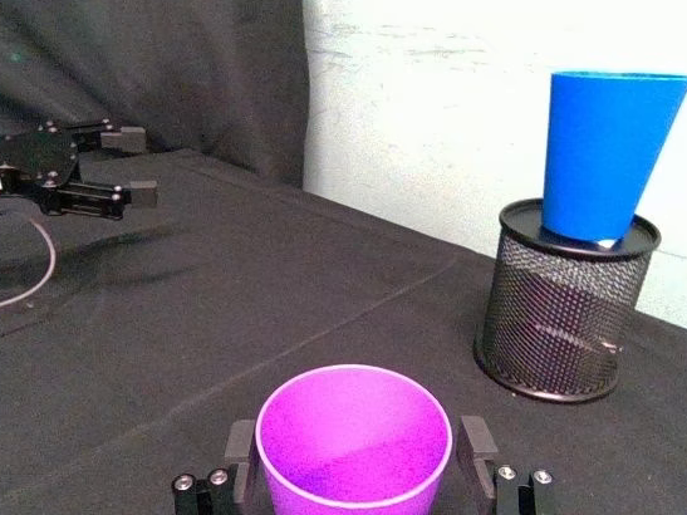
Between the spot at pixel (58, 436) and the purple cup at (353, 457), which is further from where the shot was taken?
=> It would be the spot at pixel (58, 436).
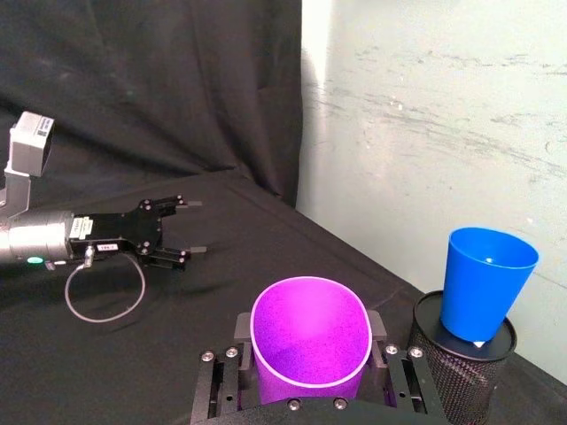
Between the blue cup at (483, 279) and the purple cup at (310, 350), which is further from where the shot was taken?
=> It would be the blue cup.
